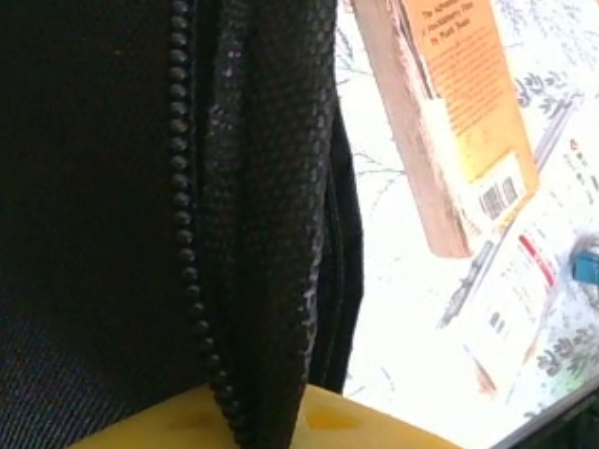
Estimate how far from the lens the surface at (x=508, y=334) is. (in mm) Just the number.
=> 537
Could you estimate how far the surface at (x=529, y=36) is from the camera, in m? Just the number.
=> 0.547
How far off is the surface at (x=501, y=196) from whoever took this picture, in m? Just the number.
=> 0.492
